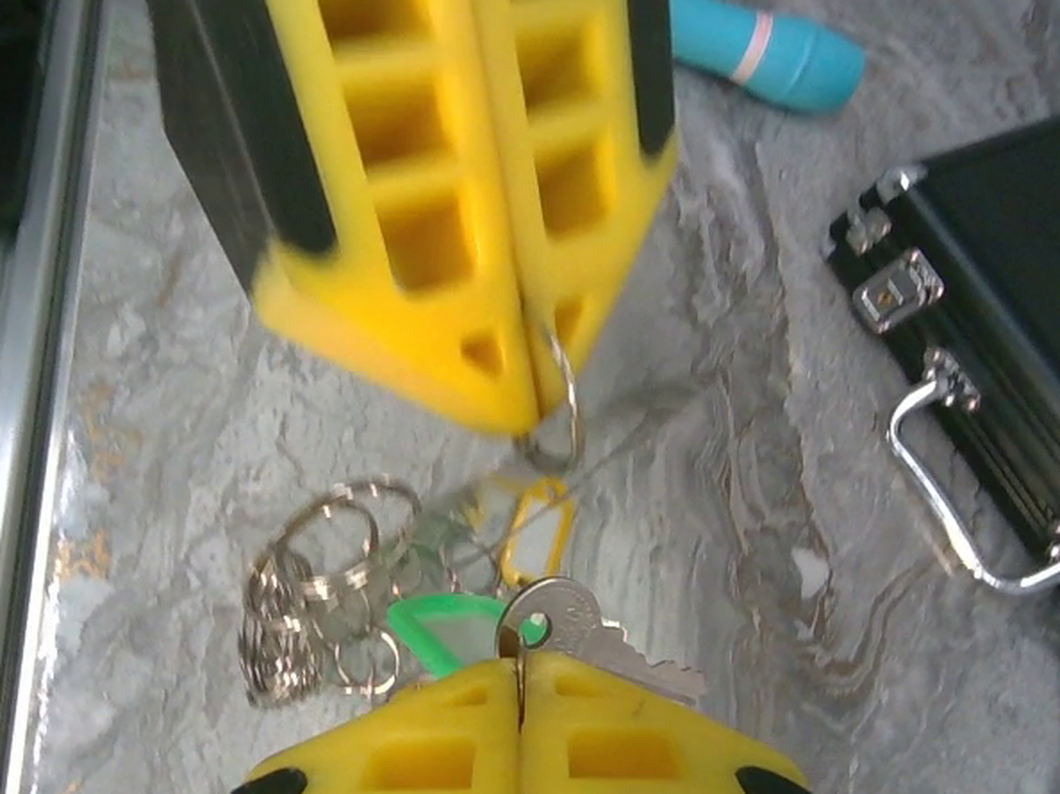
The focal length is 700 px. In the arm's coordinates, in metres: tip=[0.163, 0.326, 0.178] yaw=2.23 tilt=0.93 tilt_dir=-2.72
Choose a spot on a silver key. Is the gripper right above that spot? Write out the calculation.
Silver key: at (602, 646)
Where the gripper would land: (377, 740)
Gap right in the image: about 0.012 m
Gap up in the image: about 0.006 m
Image right, in the arm's axes = (cos(yaw), sin(yaw)) = (cos(2.23), sin(2.23)) = (-0.612, 0.790)
Image up, in the arm's axes = (-sin(yaw), cos(yaw)) = (-0.790, -0.612)
Move = gap right * image right + gap up * image up = 0.012 * (-0.612, 0.790) + 0.006 * (-0.790, -0.612) = (-0.012, 0.006) m
Target = tip + move = (0.163, 0.326) + (-0.012, 0.006) = (0.151, 0.332) m
Distance to move = sqrt((-0.012)^2 + 0.006^2) = 0.013 m
Lined up (within 0.02 m)? 0.013 < 0.02, so yes
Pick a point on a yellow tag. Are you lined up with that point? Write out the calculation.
Yellow tag: at (539, 532)
Where the gripper would land: (377, 740)
Gap right in the image: about 0.058 m
Gap up in the image: about 0.074 m
Image right, in the arm's axes = (cos(yaw), sin(yaw)) = (cos(2.23), sin(2.23)) = (-0.612, 0.790)
Image up, in the arm's axes = (-sin(yaw), cos(yaw)) = (-0.790, -0.612)
Move = gap right * image right + gap up * image up = 0.058 * (-0.612, 0.790) + 0.074 * (-0.790, -0.612) = (-0.094, 0.001) m
Target = tip + move = (0.163, 0.326) + (-0.094, 0.001) = (0.069, 0.327) m
Distance to move = sqrt((-0.094)^2 + 0.001^2) = 0.094 m
Lined up (within 0.02 m)? 0.094 >= 0.02, so no
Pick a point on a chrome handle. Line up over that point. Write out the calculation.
Chrome handle: at (930, 486)
Where the gripper would land: (377, 740)
Gap right in the image: about 0.251 m
Gap up in the image: about 0.107 m
Image right, in the arm's axes = (cos(yaw), sin(yaw)) = (cos(2.23), sin(2.23)) = (-0.612, 0.790)
Image up, in the arm's axes = (-sin(yaw), cos(yaw)) = (-0.790, -0.612)
Move = gap right * image right + gap up * image up = 0.251 * (-0.612, 0.790) + 0.107 * (-0.790, -0.612) = (-0.238, 0.133) m
Target = tip + move = (0.163, 0.326) + (-0.238, 0.133) = (-0.075, 0.459) m
Distance to move = sqrt((-0.238)^2 + 0.133^2) = 0.273 m
Lined up already (within 0.02 m)? 0.273 >= 0.02, so no
